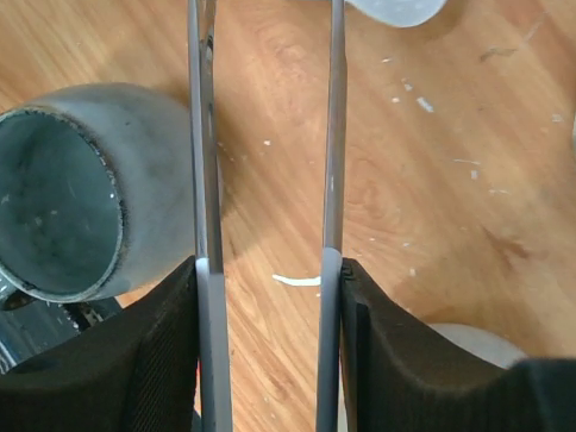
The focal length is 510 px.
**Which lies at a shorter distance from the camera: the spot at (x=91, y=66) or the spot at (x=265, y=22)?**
the spot at (x=265, y=22)

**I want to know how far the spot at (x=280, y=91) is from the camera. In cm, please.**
24.9 cm

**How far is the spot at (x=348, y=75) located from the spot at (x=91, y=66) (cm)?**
14.5 cm

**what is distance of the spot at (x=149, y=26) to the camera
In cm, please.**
26.4 cm

